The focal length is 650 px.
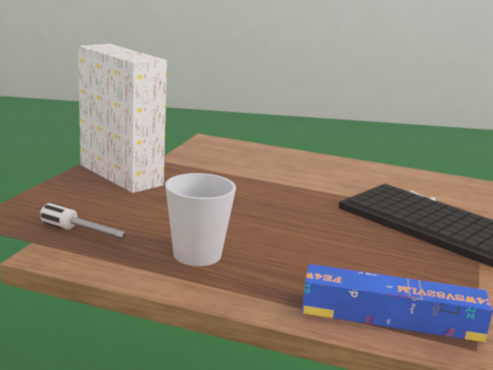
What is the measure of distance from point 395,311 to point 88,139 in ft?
1.972

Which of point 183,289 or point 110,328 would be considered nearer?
point 183,289

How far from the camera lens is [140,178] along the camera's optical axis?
1.003m

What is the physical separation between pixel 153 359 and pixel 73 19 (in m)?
2.921

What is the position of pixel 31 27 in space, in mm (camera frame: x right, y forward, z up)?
(-1365, 4104, 1002)

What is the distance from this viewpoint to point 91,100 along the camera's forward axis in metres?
1.034

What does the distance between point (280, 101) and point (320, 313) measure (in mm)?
3641

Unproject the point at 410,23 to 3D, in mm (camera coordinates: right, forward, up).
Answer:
(1040, 4098, 1025)

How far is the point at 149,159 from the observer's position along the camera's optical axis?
1003 mm

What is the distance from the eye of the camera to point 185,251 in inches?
31.01

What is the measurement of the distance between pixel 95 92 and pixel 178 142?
255.4 cm

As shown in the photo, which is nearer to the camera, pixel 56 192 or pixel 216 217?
pixel 216 217

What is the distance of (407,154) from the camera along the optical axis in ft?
12.045

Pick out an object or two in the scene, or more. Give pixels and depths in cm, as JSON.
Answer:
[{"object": "screwdriver", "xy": [69, 220], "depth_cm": 85.4}]

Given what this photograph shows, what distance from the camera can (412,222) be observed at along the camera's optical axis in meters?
0.927

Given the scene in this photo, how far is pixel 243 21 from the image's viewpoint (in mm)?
4093

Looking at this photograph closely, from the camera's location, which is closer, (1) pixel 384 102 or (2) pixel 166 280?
(2) pixel 166 280

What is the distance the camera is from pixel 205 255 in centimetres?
78.9
